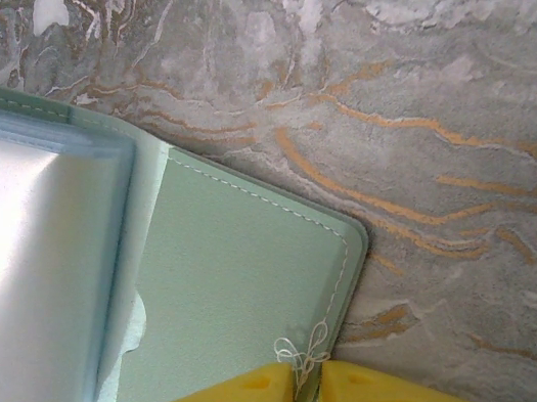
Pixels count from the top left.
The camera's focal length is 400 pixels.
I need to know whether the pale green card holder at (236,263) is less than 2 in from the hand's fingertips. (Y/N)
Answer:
Y.
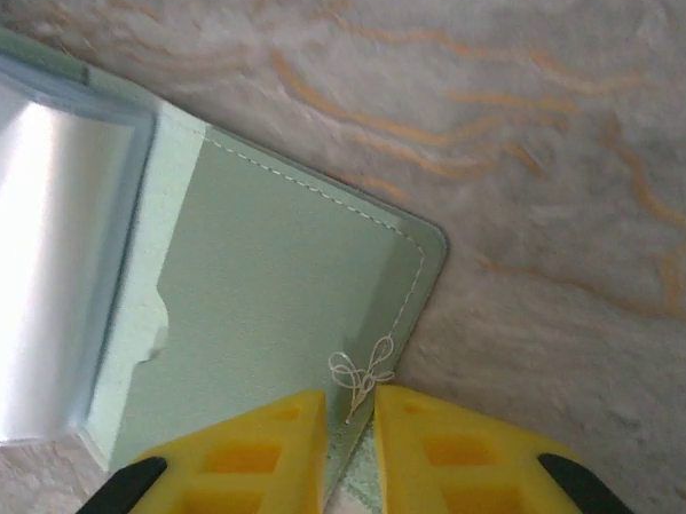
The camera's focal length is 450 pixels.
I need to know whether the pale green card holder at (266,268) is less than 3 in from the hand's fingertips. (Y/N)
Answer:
Y.
